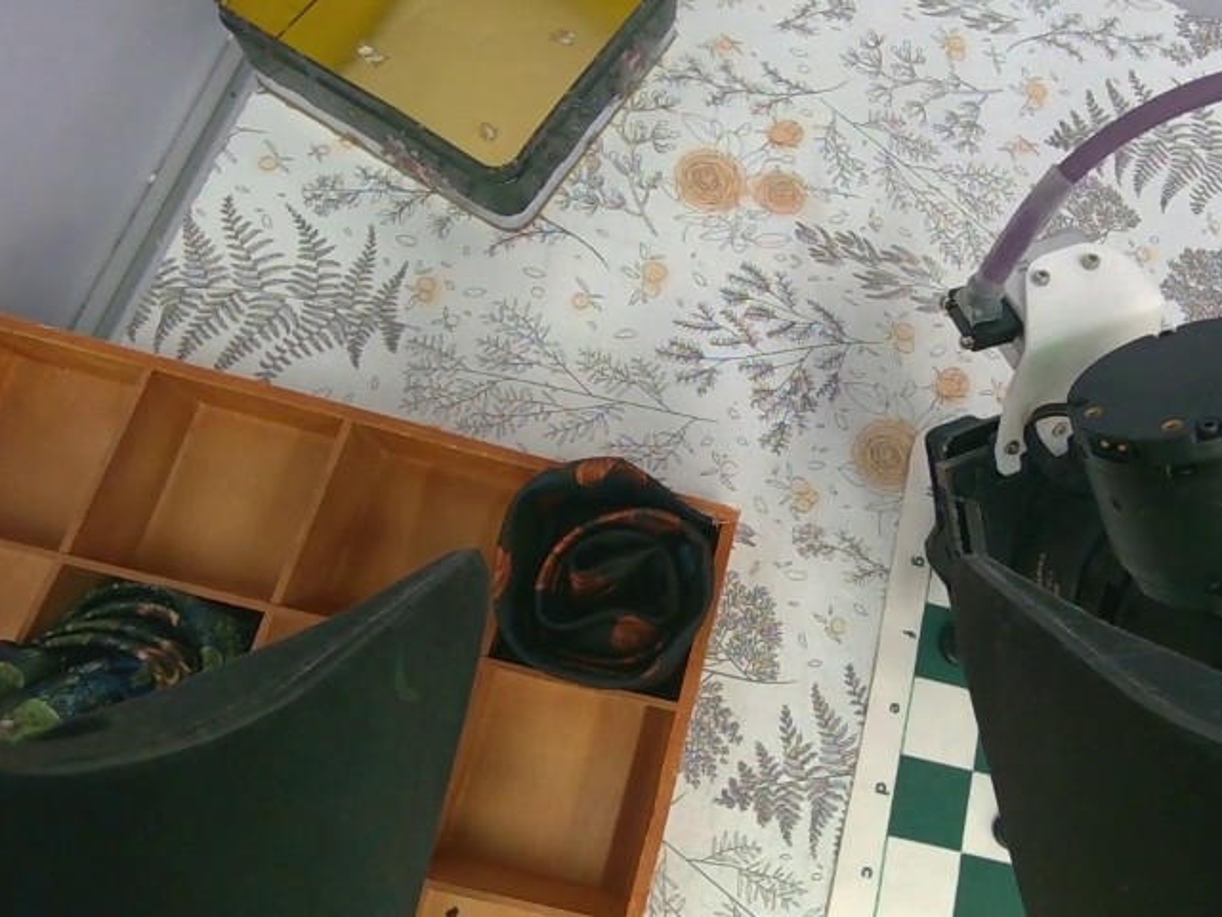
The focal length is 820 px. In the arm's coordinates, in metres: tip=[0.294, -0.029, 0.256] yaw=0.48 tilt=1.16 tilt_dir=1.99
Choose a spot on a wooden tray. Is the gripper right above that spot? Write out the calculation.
Wooden tray: pixel (132, 467)
Where the gripper would land: (661, 645)
Offset right in the picture: about -0.225 m
Offset up in the picture: about 0.072 m
Picture right, in the arm's axes = (cos(yaw), sin(yaw)) = (cos(0.48), sin(0.48)) = (0.887, 0.462)
Picture up, in the arm's axes = (-sin(yaw), cos(yaw)) = (-0.462, 0.887)
Move = offset right * picture right + offset up * picture up = -0.225 * (0.887, 0.462) + 0.072 * (-0.462, 0.887) = (-0.233, -0.040) m
Goal = tip + move = (0.294, -0.029) + (-0.233, -0.040) = (0.061, -0.069) m
Distance to move = sqrt((-0.233)^2 + (-0.040)^2) = 0.236 m
Lined up (within 0.02 m)? 0.236 >= 0.02, so no
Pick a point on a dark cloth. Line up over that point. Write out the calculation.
Dark cloth: pixel (604, 558)
Where the gripper would land: (661, 645)
Offset right in the picture: about -0.024 m
Offset up in the picture: about 0.035 m
Picture right, in the arm's axes = (cos(yaw), sin(yaw)) = (cos(0.48), sin(0.48)) = (0.887, 0.462)
Picture up, in the arm's axes = (-sin(yaw), cos(yaw)) = (-0.462, 0.887)
Move = offset right * picture right + offset up * picture up = -0.024 * (0.887, 0.462) + 0.035 * (-0.462, 0.887) = (-0.037, 0.020) m
Goal = tip + move = (0.294, -0.029) + (-0.037, 0.020) = (0.257, -0.009) m
Distance to move = sqrt((-0.037)^2 + 0.020^2) = 0.042 m
Already lined up (within 0.02 m)? 0.042 >= 0.02, so no
